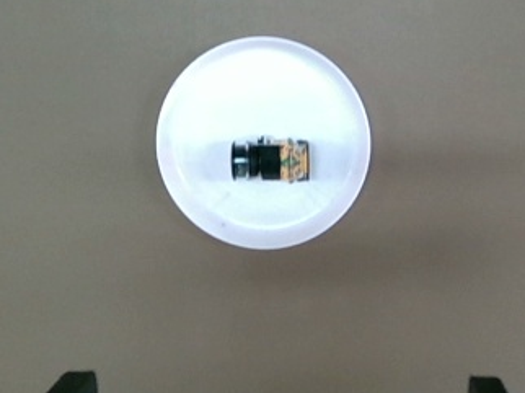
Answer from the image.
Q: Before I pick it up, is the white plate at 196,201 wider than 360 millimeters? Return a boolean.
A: false
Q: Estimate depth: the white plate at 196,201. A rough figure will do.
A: around 56 centimeters
